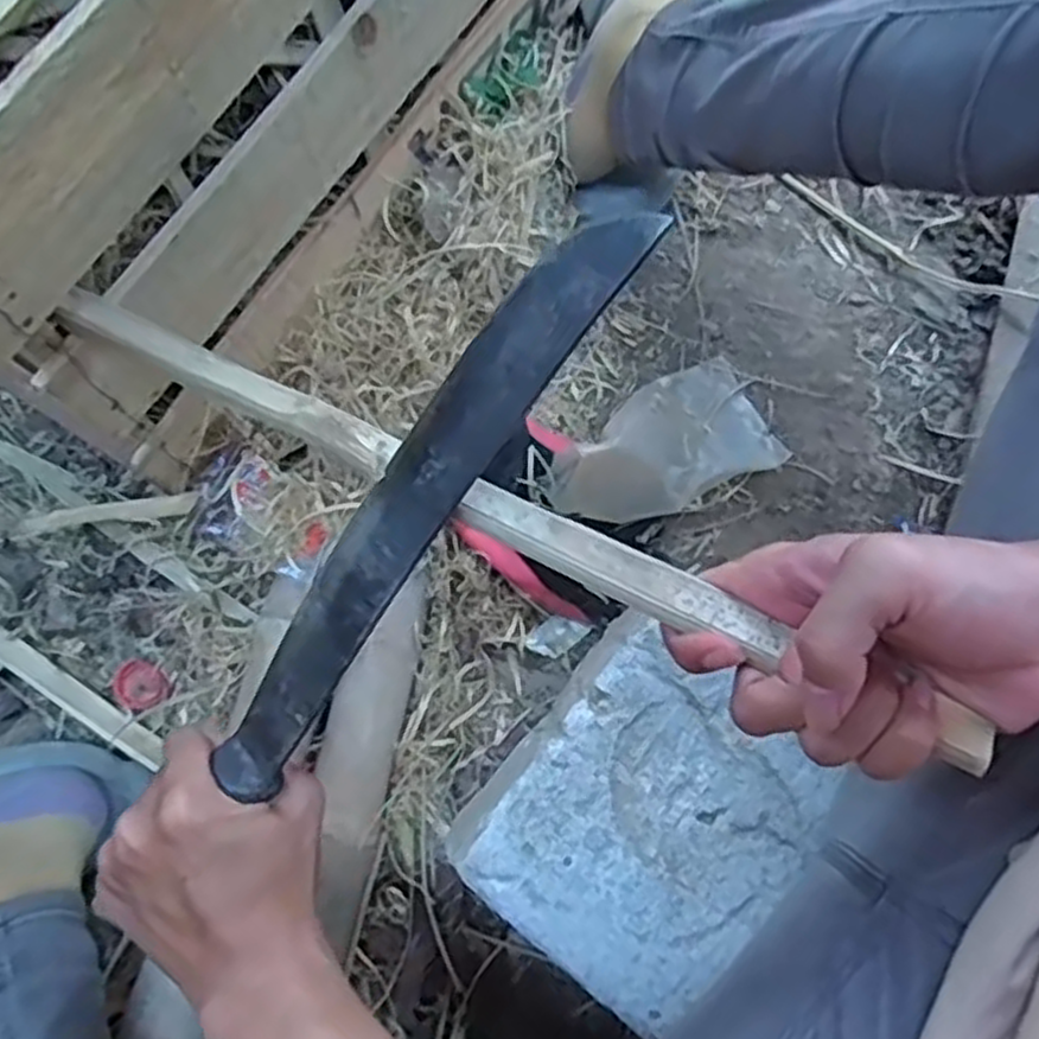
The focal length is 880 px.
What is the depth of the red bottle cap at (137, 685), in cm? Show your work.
Opposite edges: (111, 687), (170, 687)
True span ≈ 4.1 cm
Span in pixels = 170 - 111 = 59 px
Distance = focal length × true span / span in pixels = 880 × 4.1 / 59 = 61.2 cm
